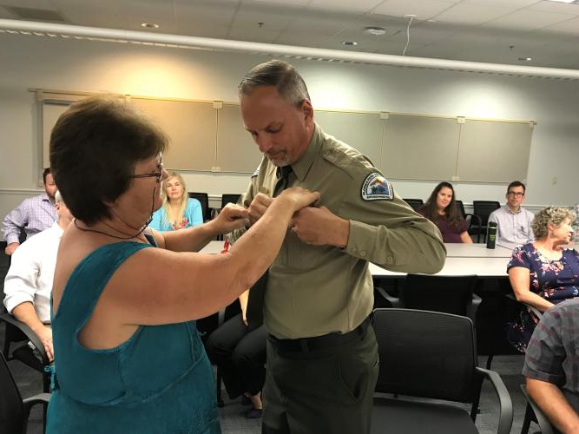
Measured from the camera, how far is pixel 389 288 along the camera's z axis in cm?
364

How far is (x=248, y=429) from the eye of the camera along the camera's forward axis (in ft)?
8.56

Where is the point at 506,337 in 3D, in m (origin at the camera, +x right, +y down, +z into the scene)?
(1.69, 0.94, 3.58)

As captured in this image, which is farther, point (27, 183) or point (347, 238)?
point (27, 183)

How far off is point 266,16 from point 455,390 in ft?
14.8

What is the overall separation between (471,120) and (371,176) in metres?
7.21

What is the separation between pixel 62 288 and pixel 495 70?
6082 millimetres

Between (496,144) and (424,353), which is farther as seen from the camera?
(496,144)

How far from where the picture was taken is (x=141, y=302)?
0.84 metres

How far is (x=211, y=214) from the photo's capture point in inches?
260

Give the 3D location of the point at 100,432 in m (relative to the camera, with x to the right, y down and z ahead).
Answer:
(-0.39, 0.45, 0.93)

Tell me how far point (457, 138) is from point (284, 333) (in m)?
7.18

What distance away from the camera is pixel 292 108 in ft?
3.93

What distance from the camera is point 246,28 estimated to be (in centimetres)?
579

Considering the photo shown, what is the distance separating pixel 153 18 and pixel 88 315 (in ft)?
18.1

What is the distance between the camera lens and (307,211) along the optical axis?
1084 mm

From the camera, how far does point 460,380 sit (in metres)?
1.95

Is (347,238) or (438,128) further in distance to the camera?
(438,128)

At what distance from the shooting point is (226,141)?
273 inches

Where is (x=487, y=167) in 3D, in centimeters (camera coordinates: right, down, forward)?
(337, -84, 783)

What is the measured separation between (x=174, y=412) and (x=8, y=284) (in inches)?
74.1

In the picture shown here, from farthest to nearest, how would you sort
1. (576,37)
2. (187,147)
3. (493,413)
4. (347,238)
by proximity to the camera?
1. (187,147)
2. (576,37)
3. (493,413)
4. (347,238)

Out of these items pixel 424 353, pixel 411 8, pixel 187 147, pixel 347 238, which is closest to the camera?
pixel 347 238
